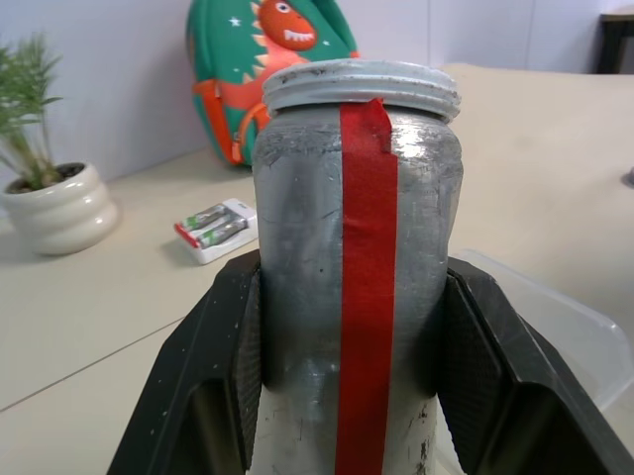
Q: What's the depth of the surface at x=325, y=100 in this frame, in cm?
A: Around 7.2 centimeters.
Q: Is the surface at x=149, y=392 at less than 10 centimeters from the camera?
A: yep
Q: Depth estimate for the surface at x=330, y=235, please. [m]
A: Somewhere near 0.070 meters.
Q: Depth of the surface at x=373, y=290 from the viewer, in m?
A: 0.070 meters from the camera.
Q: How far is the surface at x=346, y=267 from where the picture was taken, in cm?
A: Somewhere near 7.0 centimeters.
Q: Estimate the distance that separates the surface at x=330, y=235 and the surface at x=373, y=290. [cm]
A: It comes to 1.3 centimeters.
